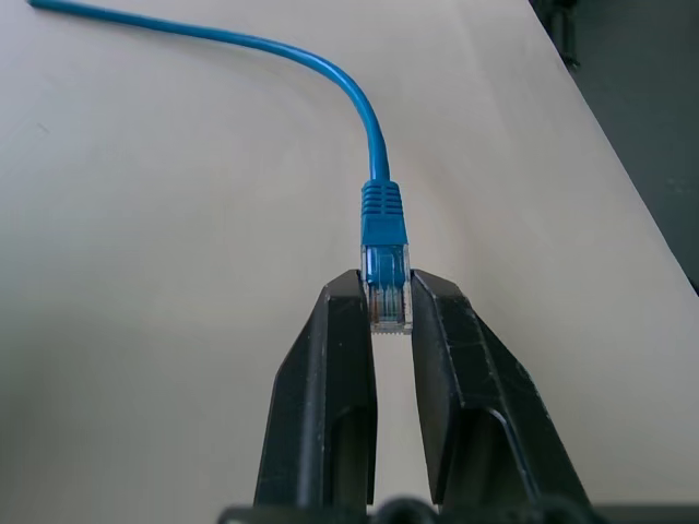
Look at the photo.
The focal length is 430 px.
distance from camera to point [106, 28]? Around 177 mm
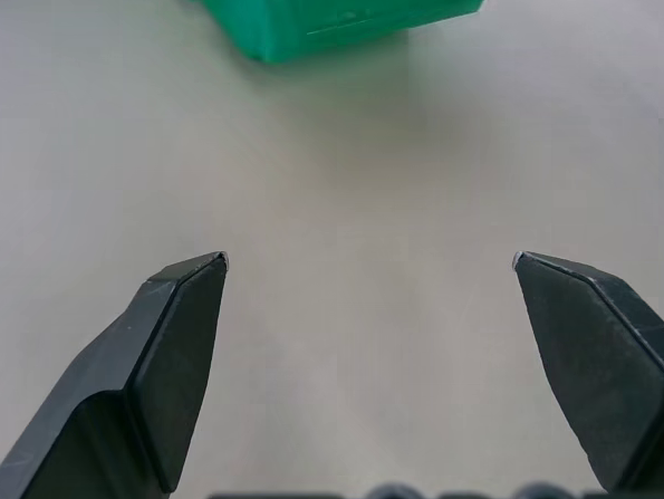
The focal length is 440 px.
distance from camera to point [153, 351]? Around 64 mm
